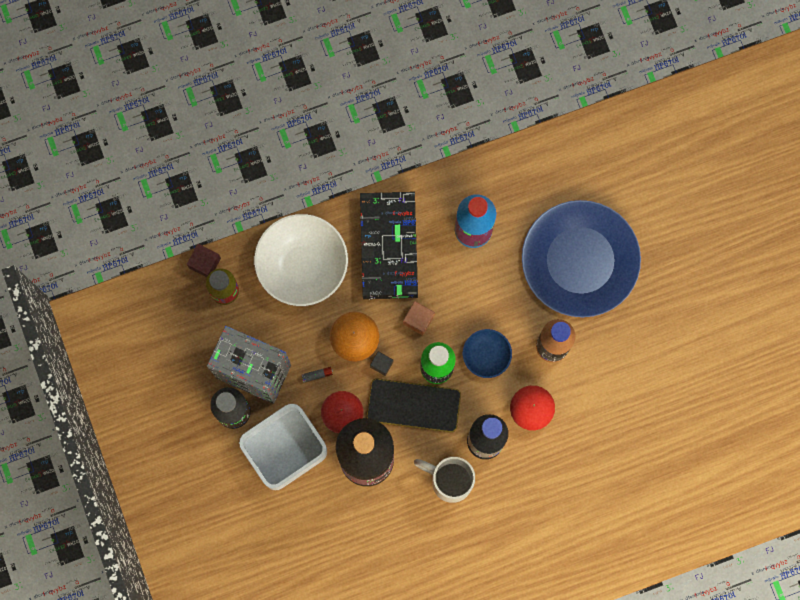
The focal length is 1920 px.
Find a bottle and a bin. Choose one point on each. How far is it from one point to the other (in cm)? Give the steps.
Bottle: pixel (230, 408), depth: about 299.7 cm
Bin: pixel (283, 447), depth: about 312.9 cm
Difference across the image: about 10.3 cm
Depth difference = 312.9 - 299.7 = 13.2 cm
Distance = sqrt(difference across the image^2 + depth difference^2) = sqrt(10.3^2 + 13.2^2) = 16.7 cm
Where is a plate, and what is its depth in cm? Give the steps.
Position in the image: (581, 258)
Edges: (522, 258), (640, 258)
Size in pixels = 640 - 522 = 118 px
True size: about 19.4 cm
Distance = focal length * true size / size in pixels = 1920 * 19.4 / 118 = 315.7 cm
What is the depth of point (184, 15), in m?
4.200
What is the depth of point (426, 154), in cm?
415.1
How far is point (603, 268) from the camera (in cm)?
317.6
